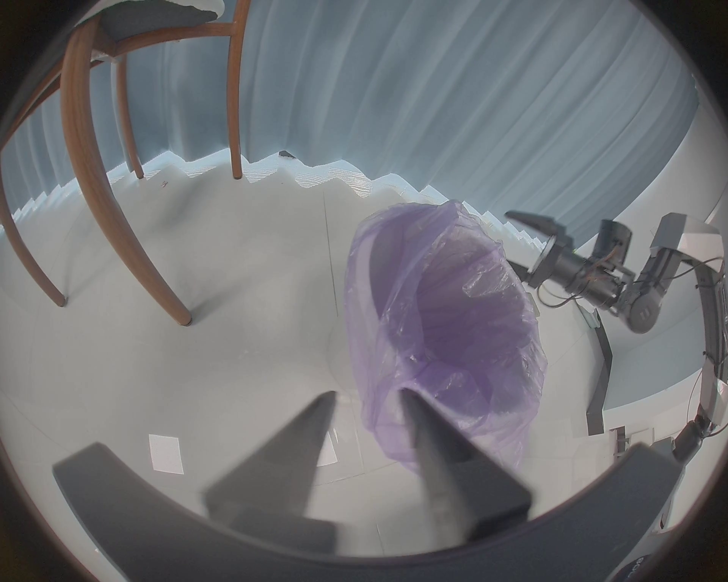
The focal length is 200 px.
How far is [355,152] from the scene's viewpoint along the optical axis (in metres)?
0.589

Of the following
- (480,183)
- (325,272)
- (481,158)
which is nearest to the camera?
(325,272)

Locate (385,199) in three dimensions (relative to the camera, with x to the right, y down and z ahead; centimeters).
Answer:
(7.8, -33.3, 66.0)

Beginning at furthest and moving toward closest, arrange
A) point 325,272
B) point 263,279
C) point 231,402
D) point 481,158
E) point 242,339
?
point 481,158 → point 325,272 → point 263,279 → point 242,339 → point 231,402

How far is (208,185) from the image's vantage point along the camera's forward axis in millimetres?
440

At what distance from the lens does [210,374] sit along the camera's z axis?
0.846 feet

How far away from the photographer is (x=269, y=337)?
0.323 metres

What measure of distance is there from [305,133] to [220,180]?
293 millimetres

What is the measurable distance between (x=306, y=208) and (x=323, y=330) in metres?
0.347

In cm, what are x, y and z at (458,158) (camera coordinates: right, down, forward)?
(37.2, -52.9, 63.6)

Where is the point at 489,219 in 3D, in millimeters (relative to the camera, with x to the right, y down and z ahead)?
(697, -405, 938)

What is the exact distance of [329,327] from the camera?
371mm

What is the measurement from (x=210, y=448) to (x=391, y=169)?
0.926m

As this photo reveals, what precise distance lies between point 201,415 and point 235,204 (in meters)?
0.488

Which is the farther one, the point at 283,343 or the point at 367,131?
the point at 367,131

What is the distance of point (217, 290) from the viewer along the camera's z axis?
1.074ft

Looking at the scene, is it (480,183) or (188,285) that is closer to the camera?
(188,285)

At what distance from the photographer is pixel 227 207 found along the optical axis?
1.395ft

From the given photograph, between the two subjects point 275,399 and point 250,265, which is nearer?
point 275,399

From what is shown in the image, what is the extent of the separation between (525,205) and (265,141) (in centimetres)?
124.0

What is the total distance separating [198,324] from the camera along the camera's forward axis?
286 mm

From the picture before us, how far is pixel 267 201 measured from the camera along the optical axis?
0.478 meters

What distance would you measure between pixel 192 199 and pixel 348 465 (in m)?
0.714
